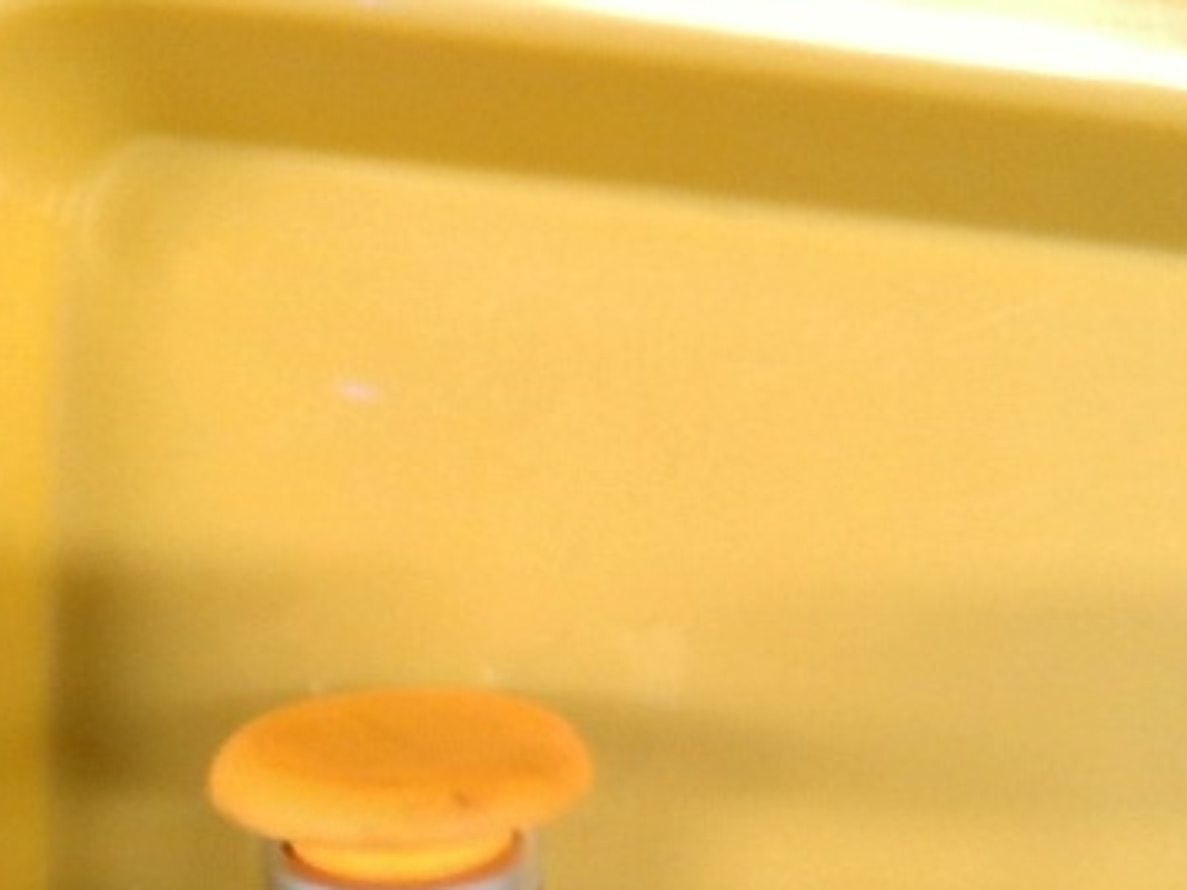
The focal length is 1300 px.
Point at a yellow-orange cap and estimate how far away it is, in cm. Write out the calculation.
Location: (395, 791)
Edge pixels: (211, 790), (585, 790)
Span in the image = 585 - 211 = 374 px
True span: about 3.8 cm
Depth = focal length * true span / span in the image = 1300 * 3.8 / 374 = 13.2 cm
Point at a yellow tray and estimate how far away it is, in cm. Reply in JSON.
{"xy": [965, 391], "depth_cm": 16.4}
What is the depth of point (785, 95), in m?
0.13
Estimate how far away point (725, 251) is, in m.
0.16
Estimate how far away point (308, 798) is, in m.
0.12
